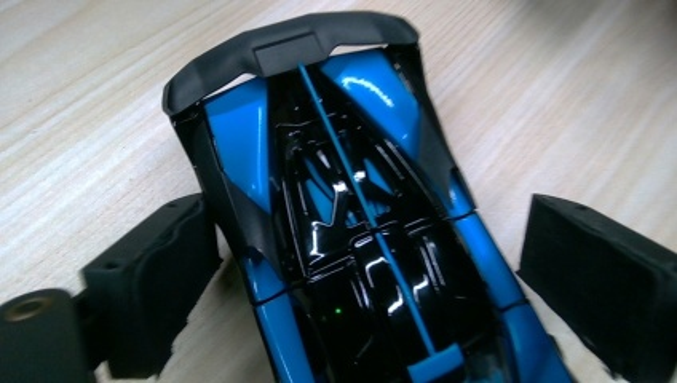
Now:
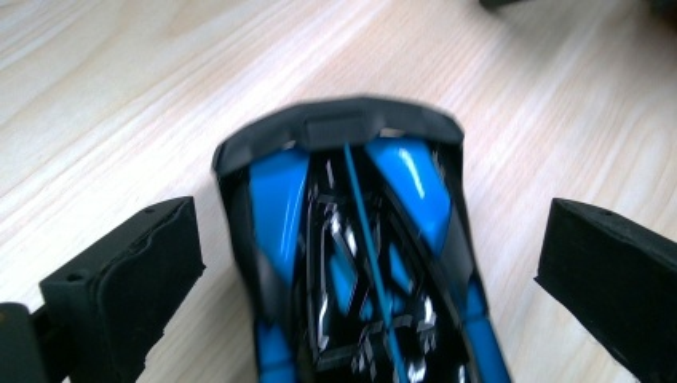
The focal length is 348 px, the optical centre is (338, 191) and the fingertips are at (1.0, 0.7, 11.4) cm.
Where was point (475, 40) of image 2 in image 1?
[491, 8]
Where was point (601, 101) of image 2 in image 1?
[625, 79]
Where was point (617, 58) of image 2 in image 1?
[648, 35]
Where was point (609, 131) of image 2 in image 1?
[631, 111]
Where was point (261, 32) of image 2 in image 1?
out of view
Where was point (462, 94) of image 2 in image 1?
[471, 64]
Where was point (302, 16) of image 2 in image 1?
out of view
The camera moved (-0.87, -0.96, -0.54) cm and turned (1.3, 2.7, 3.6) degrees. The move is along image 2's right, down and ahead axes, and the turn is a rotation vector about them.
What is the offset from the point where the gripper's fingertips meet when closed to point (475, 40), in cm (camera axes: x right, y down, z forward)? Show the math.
In image 1: (491, 8)
Lens distortion: small
Corrected for the turn = (491, 8) rotated by (-1.3, -2.7, -3.6) degrees = (459, 13)
Disparity in y = 13 − 40 = -27 px
Pixels from centre = 13 − 191 = -178 px
Depth = (focal length × move down − pixels from centre × move ahead) ÷ disparity = (348 × (-0.96) − (-178) × (-0.54)) ÷ (-27) = (-334.08 − 96.12) ÷ (-27) = -430.2 ÷ (-27) = 15.9 cm
Right of the camera = (x − centre x) × depth ÷ focal length = (475 − 338) × 15.9 ÷ 348 = 6.3 cm
Down from the camera = (y − centre y) × depth ÷ focal length = (40 − 191) × 15.9 ÷ 348 = -6.9 cm
Offset = (right, down, depth) − fingertips = (6.3, -6.9, 15.9) − (1.0, 0.7, 11.4) = (5.3, -7.6, 4.5) cm
Would the fingertips close on that exact spot? no
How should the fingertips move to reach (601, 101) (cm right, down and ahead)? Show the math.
In image 1: (625, 79)
Lens distortion: small
Corrected for the turn = (625, 79) rotated by (-1.3, -2.7, -3.6) degrees = (590, 75)
Disparity in y = 75 − 101 = -26 px
Pixels from centre = 75 − 191 = -116 px
Depth = (focal length × move down − pixels from centre × move ahead) ÷ disparity = (348 × (-0.96) − (-116) × (-0.54)) ÷ (-26) = (-334.08 − 62.64) ÷ (-26) = -396.72 ÷ (-26) = 15.3 cm
Right of the camera = (x − centre x) × depth ÷ focal length = (601 − 338) × 15.3 ÷ 348 = 11.6 cm
Down from the camera = (y − centre y) × depth ÷ focal length = (101 − 191) × 15.3 ÷ 348 = -4.0 cm
Offset = (right, down, depth) − fingertips = (11.6, -4.0, 15.3) − (1.0, 0.7, 11.4) = (10.6, -4.7, 3.9) cm
Would the fingertips close on that exact spot? no
